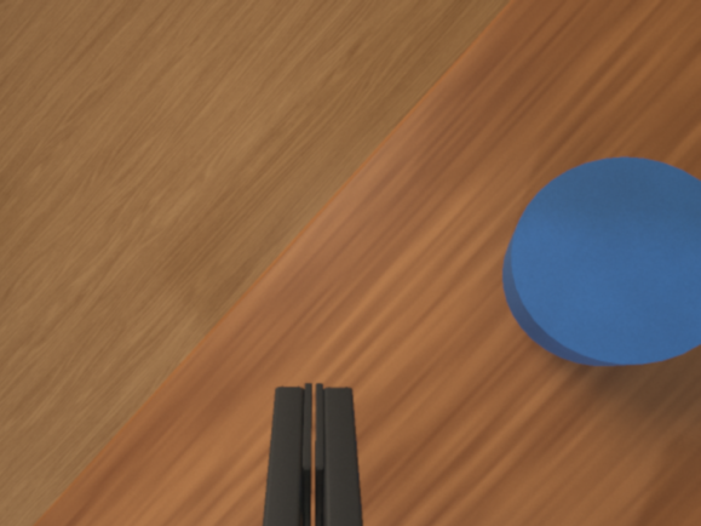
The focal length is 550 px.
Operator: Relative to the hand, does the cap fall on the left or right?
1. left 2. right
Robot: 2
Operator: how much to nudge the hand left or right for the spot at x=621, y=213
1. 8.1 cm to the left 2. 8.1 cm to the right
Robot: 2
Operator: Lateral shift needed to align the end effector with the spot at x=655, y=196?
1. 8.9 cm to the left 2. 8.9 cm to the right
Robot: 2
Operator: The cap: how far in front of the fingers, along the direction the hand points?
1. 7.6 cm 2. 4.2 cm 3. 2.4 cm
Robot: 2
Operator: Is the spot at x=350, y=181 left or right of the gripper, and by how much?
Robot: 1.2 cm to the right
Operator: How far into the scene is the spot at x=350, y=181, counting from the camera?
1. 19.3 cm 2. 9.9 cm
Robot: 1
